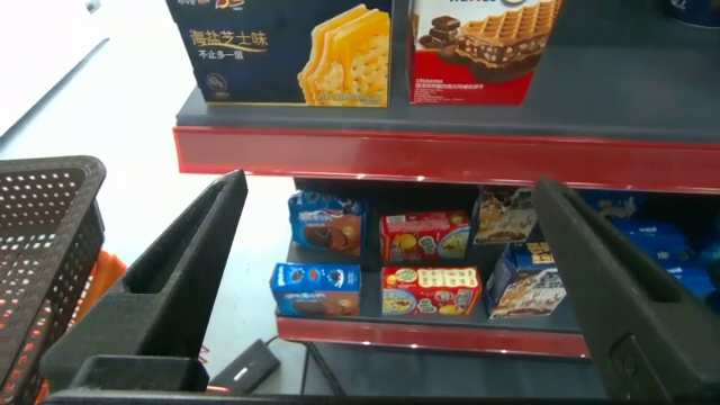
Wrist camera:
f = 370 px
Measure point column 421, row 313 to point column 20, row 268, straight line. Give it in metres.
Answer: I get 0.489m.
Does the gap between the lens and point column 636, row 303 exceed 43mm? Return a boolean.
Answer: true
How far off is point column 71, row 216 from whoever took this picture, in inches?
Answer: Depth: 11.8in.
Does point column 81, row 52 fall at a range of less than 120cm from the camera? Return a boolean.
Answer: false
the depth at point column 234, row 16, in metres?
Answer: It's about 0.247m away.
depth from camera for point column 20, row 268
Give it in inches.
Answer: Estimated at 13.8in.
